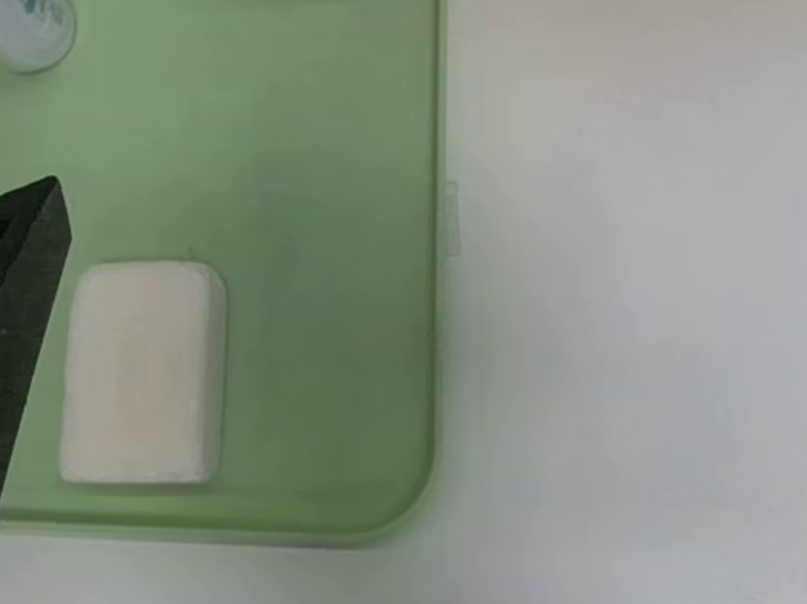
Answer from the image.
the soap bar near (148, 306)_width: 6.2 cm.
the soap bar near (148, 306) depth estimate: 38.8 cm.
